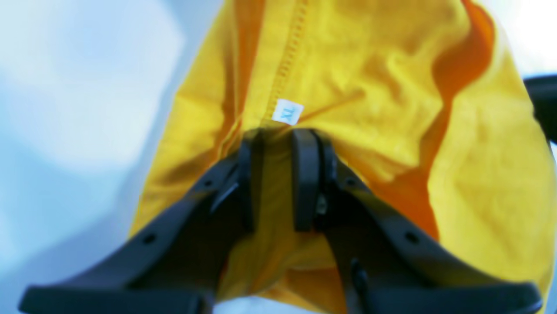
depth of the small white size tag: 11.0 centimetres
point (36, 157) distance from lens: 9.0 centimetres
depth reading for the T-shirt at (356, 78): 11.9 centimetres
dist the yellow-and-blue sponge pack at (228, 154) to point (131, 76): yellow-and-blue sponge pack not found
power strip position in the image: can't see any power strip
